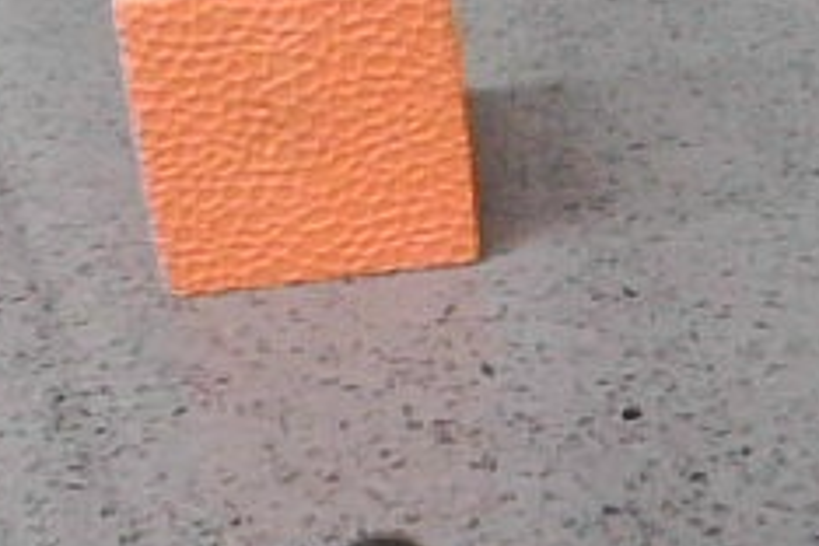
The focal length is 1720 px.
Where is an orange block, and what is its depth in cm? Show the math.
Position in the image: (281, 1)
Opposite edges: (132, 96), (459, 58)
Size in the image = sqrt((459 - 132)^2 + (96 - 58)^2) = 329 px
Actual size ≈ 5.7 cm
Depth = focal length * actual size / size in the image = 1720 * 5.7 / 329 = 29.8 cm
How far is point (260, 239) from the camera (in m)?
0.316
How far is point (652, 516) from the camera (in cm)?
24.8
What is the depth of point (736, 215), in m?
0.324
